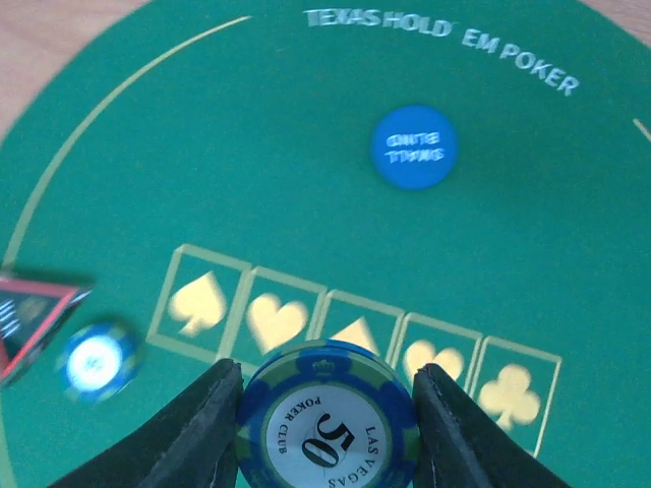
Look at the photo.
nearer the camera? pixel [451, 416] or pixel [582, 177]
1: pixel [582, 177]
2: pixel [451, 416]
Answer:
2: pixel [451, 416]
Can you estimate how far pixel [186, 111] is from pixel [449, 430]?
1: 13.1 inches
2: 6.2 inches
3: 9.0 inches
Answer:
3: 9.0 inches
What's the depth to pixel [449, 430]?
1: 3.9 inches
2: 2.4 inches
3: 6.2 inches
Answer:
2: 2.4 inches
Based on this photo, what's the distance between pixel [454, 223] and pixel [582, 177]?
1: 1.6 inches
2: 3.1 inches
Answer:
2: 3.1 inches
